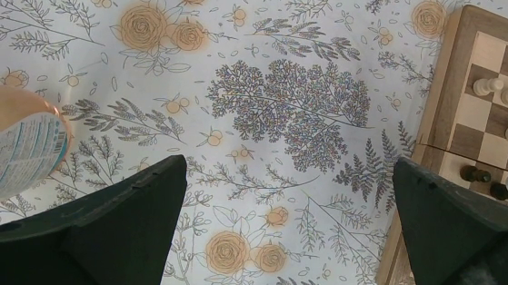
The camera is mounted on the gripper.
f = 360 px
After rotating this photo by 180 degrees, is the dark pawn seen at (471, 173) to the left or right of the pale orange bottle seen at (34, 134)?
A) right B) left
Answer: B) left
A box must be placed so both the pale orange bottle seen at (34, 134) and the dark pawn are to its left in the image. Which one should it sit just beside, the pale orange bottle seen at (34, 134) or the dark pawn?
A) the dark pawn B) the pale orange bottle
Answer: A) the dark pawn
If you push the board seen at (463, 125) toward the centre of the photo, on which side of it are you, right or left?
A) right B) left
Answer: A) right
To push the board seen at (463, 125) off the farther of the photo's left and right edges, which side of it do I poke, right or left?
A) left B) right
Answer: B) right
